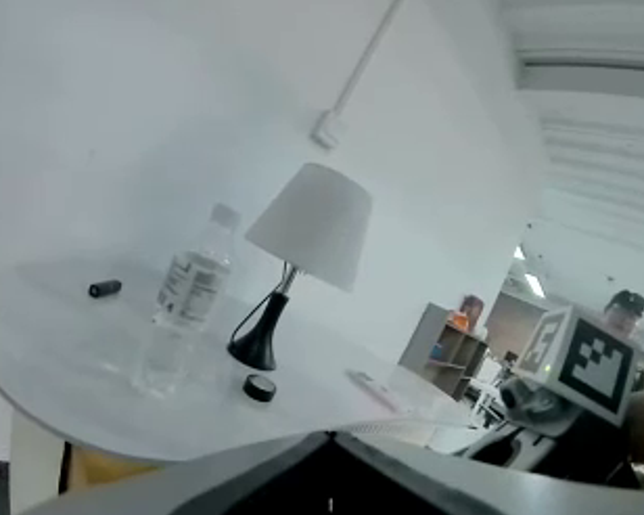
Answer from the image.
Operator: Say whether the point at (x=128, y=434) is located less than 200 mm from the camera that shot this. Write 1 for yes and 0 for no.
Robot: 0
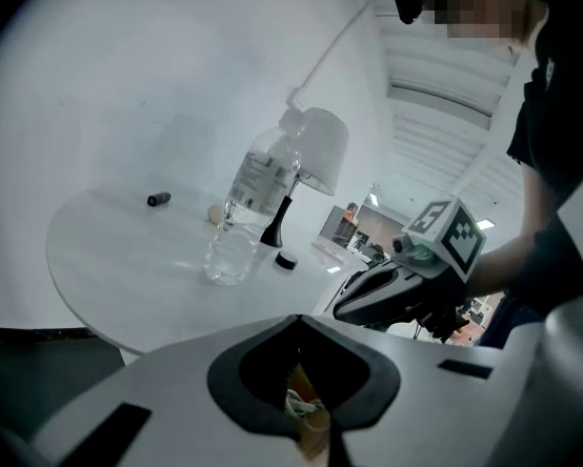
Operator: Say whether the point at (x=206, y=219) is located less than 500 mm from the camera that shot this. Write 1 for yes and 0 for no.
Robot: 1
